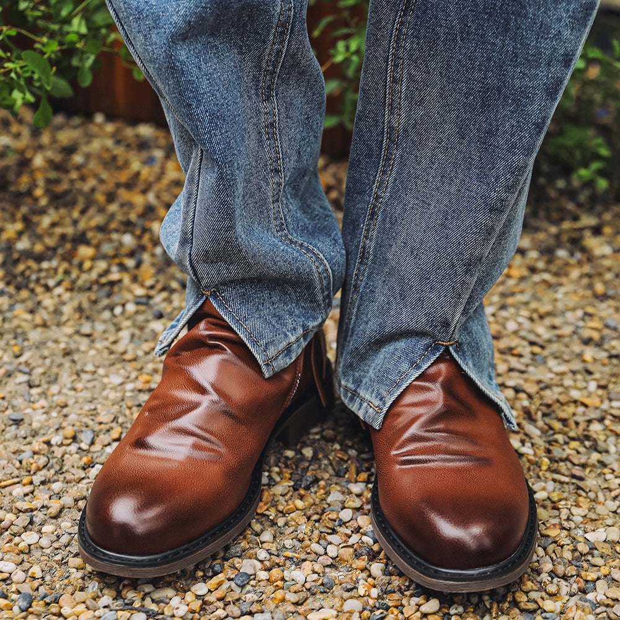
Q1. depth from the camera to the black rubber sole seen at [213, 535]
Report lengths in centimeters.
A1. 69.8 cm

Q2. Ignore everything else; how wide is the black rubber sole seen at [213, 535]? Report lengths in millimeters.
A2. 99 mm

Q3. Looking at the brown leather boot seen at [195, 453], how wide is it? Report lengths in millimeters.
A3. 102 mm

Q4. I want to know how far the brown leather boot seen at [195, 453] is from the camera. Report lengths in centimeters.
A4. 69.7 cm

